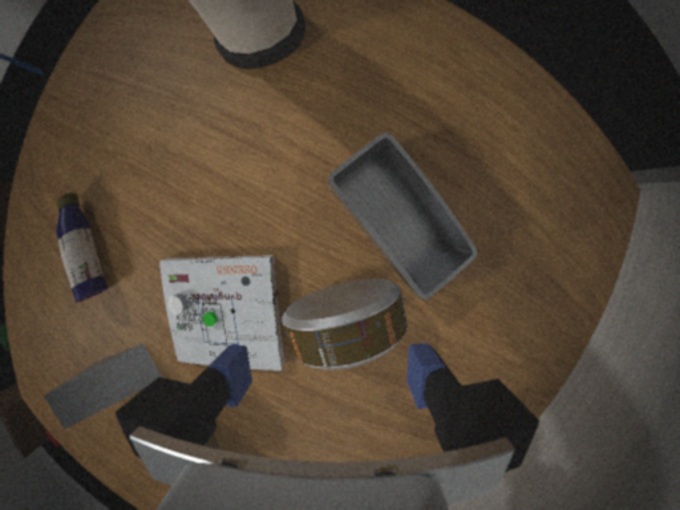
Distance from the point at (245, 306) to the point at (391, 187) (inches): 6.2
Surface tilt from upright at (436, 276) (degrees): 1
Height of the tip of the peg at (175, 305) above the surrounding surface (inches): 0.4
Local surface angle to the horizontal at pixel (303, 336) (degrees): 36
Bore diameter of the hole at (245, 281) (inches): 0.3
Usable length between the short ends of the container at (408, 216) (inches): 4.0
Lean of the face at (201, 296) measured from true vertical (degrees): 90
